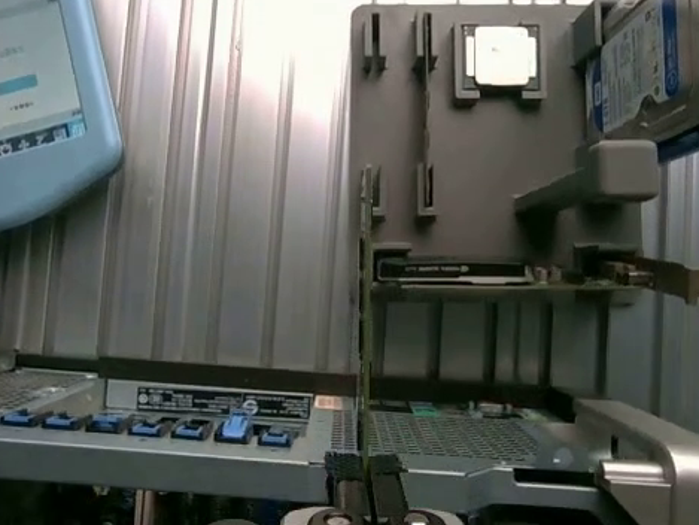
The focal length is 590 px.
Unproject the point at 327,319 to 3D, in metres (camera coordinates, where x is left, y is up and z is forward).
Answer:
(0.016, -0.041, 0.420)

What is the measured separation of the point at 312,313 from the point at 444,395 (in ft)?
0.354

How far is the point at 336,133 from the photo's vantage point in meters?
0.428

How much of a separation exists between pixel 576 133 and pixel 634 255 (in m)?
0.100

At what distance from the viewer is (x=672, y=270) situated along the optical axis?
0.318m

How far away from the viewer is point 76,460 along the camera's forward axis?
9.85 inches

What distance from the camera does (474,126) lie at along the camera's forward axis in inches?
16.59

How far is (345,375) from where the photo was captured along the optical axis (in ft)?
1.326

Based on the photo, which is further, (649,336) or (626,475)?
(649,336)

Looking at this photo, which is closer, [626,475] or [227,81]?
[626,475]

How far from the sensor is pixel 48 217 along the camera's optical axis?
42.2cm

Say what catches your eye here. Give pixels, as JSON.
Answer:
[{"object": "ram", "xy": [364, 331]}]

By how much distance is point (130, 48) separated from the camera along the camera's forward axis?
42.8 cm

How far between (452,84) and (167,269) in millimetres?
245

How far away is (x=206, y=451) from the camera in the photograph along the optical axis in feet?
0.845

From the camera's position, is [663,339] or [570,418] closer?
[570,418]

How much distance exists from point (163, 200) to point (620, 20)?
1.081 ft

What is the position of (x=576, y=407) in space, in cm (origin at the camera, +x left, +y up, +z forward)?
(-13.9, -8.9, 36.4)
